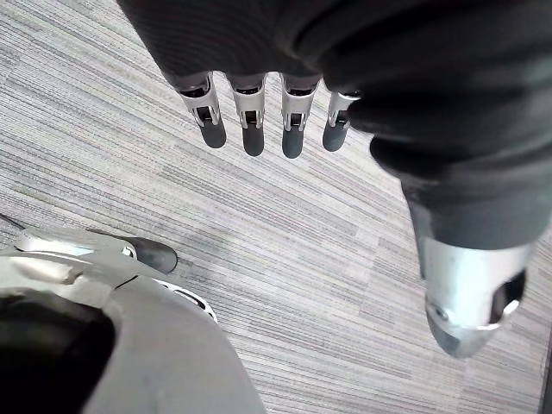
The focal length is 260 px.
depth of the surface at (132,15)
(in inches) Return JSON.
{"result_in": 3}
When you look at this photo, can you tell me which of the two, the surface at (499,382) or the surface at (245,228), is positioned farther away from the camera that took it? Return JSON.
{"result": "surface at (499,382)"}
Is the surface at (318,34) at less than 4.9 inches from the camera? Return JSON.
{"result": true}
What is the depth value of the surface at (150,80)? (in inches) Return JSON.
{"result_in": 22}
